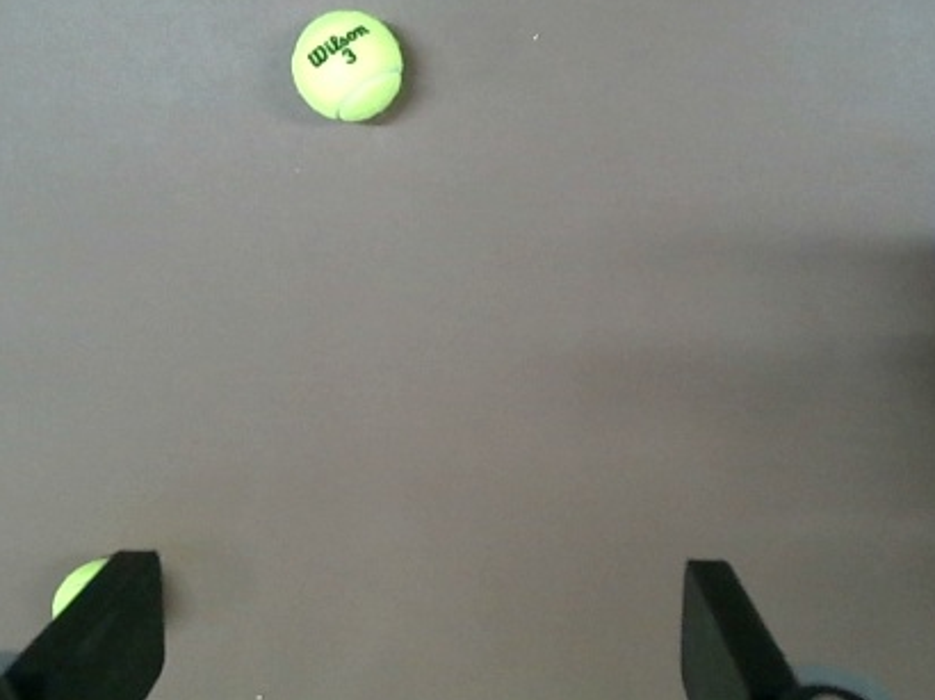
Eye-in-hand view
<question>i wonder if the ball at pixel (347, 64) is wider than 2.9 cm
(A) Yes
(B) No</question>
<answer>A</answer>
